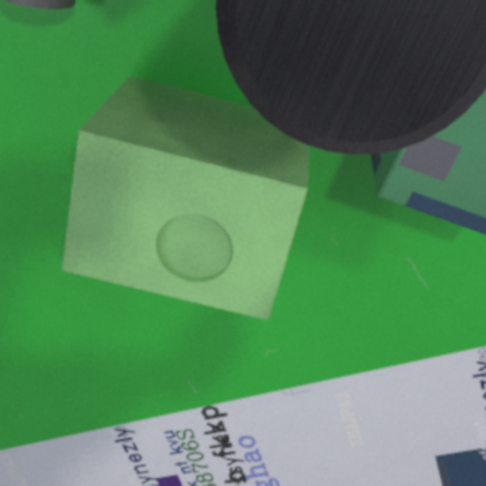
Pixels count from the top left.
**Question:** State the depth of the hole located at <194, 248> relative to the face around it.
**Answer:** roughly 0.003 m

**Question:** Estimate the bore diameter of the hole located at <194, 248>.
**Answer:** roughly 0.025 m

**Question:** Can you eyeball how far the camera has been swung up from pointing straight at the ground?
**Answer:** roughly 29 degrees

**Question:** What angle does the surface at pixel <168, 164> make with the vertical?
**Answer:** roughly 90 degrees

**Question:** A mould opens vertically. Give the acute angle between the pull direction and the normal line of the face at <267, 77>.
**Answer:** roughly 0 degrees

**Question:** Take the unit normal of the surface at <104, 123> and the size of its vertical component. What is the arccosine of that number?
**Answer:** roughly 90 degrees

